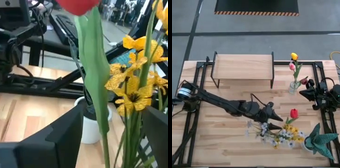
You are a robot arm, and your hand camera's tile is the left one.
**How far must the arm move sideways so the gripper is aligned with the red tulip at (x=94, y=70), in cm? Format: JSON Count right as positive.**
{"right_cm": -1.4}

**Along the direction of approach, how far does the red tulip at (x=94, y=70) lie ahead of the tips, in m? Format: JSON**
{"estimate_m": 0.020}

